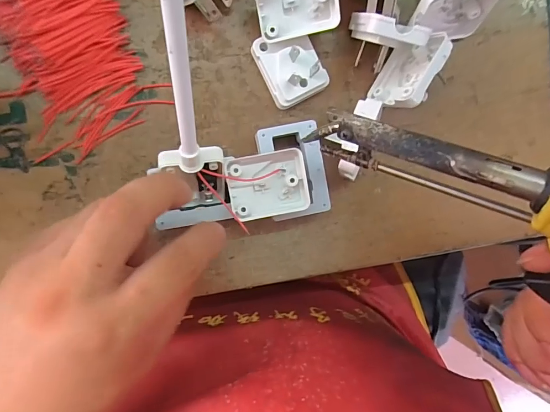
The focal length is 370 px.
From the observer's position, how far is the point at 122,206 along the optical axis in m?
0.152

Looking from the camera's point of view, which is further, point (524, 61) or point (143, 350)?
point (524, 61)

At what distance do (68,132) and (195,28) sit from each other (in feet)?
0.350

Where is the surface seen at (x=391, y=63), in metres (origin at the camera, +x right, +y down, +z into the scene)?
(0.081, -0.099, 0.260)

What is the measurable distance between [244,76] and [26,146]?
14.9 cm

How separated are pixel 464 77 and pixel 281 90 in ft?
0.448

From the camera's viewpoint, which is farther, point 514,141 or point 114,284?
point 514,141

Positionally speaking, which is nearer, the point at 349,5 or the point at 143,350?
the point at 143,350

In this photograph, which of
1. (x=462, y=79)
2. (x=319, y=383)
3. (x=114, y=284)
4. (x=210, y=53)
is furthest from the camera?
(x=462, y=79)

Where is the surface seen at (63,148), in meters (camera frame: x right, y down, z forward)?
(-0.137, -0.037, 0.229)

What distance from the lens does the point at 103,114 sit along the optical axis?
232 mm

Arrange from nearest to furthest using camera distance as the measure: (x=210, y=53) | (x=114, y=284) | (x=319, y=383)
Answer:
(x=114, y=284) < (x=319, y=383) < (x=210, y=53)

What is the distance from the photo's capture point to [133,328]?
0.151 m

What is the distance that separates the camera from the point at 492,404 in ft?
0.907

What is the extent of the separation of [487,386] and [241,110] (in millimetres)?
283

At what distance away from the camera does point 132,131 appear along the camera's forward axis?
0.238m

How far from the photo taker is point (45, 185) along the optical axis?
0.755ft

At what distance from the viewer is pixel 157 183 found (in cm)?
16.5

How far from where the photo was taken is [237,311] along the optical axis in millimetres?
286

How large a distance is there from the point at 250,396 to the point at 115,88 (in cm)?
20.3

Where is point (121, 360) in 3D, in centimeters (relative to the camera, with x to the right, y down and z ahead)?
(-6.7, 6.7, 15.4)

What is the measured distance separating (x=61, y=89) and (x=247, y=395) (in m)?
0.211

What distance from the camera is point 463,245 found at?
28.1 cm
